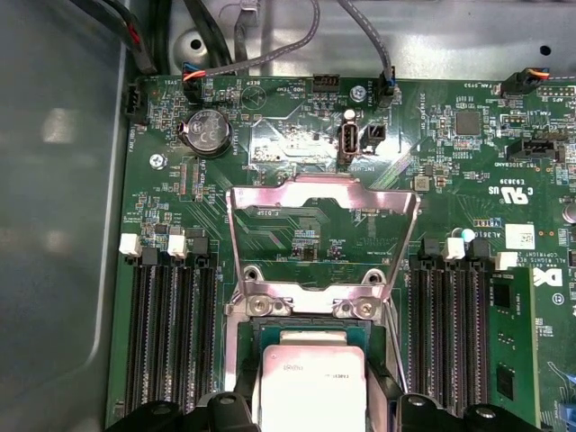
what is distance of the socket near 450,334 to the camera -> The depth is 0.154m.
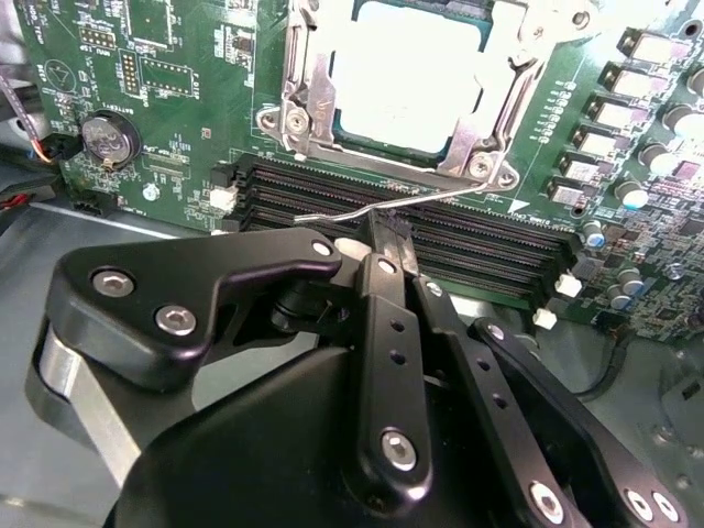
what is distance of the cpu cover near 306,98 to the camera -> The depth is 0.155m.
